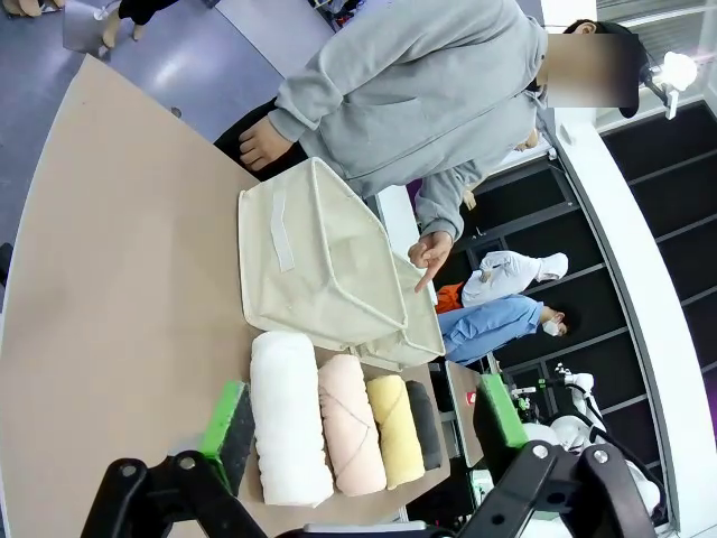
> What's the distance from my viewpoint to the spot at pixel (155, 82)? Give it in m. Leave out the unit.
1.608
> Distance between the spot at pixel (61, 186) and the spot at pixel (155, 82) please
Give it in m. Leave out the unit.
1.684
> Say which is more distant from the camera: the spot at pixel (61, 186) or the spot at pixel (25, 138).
spot at pixel (25, 138)
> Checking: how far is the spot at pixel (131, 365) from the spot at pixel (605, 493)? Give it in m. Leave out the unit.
0.372
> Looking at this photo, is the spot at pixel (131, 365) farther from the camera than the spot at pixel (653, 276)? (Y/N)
N
